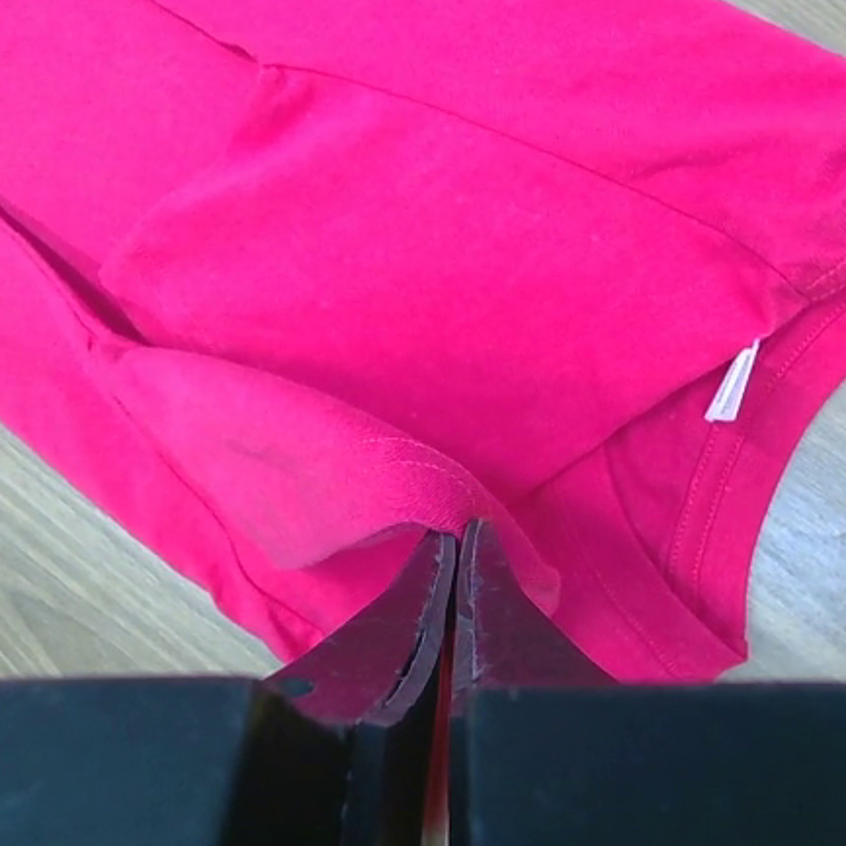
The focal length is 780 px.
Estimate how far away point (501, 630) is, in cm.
9.1
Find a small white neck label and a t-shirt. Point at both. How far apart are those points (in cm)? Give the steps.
Small white neck label: pixel (723, 411), depth ≈ 24.5 cm
T-shirt: pixel (333, 260), depth ≈ 28.5 cm
Difference across the image ≈ 14.4 cm
Depth difference = 28.5 - 24.5 = 4.0 cm
Straight-line distance = √(difference across the image² + depth difference²) = √(14.4² + 4.0²) = 14.9 cm
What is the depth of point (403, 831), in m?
0.061
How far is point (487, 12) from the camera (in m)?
0.276
